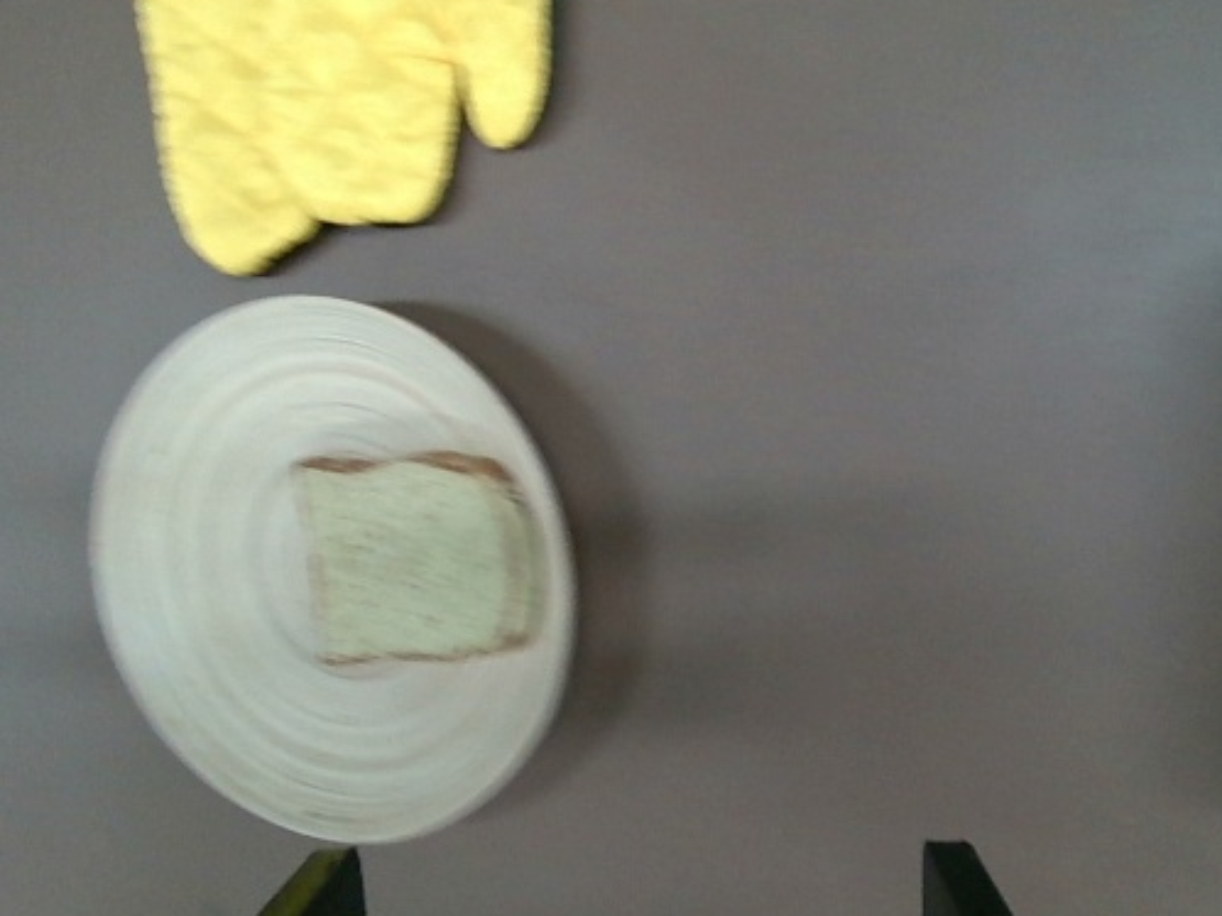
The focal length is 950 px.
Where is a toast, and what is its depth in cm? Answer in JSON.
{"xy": [422, 562], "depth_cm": 51.4}
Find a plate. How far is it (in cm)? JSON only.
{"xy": [211, 662], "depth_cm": 56.0}
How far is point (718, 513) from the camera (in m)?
0.49
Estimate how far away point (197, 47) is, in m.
0.51
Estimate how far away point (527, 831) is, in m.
0.55
